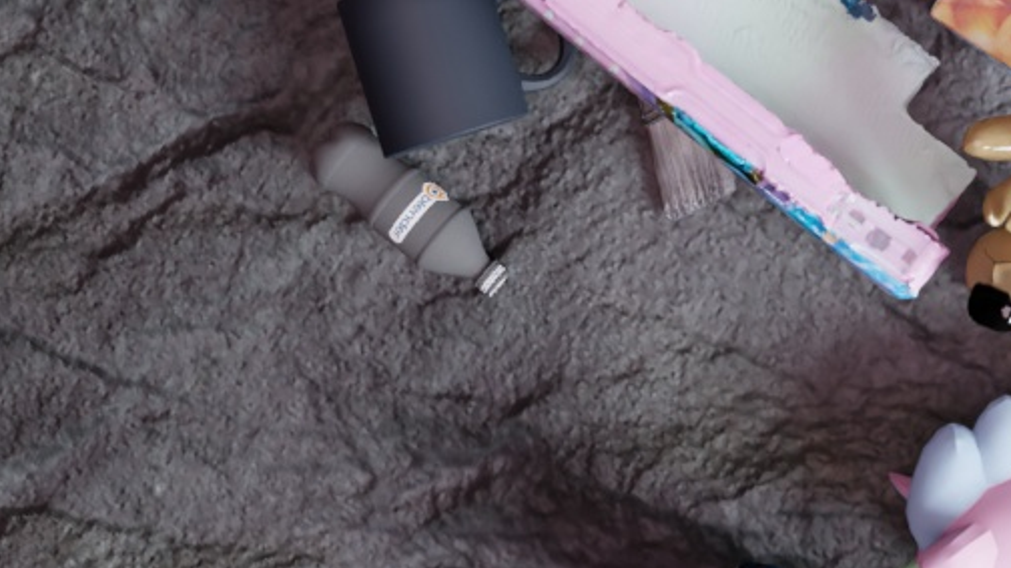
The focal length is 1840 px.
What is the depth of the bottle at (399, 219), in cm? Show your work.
Opposite edges: (324, 140), (500, 288)
Physical span ≈ 11.2 cm
Span in pixels = sqrt((500 - 324)^2 + (288 - 140)^2) = 230 px
Depth = focal length * physical span / span in pixels = 1840 * 11.2 / 230 = 89.6 cm
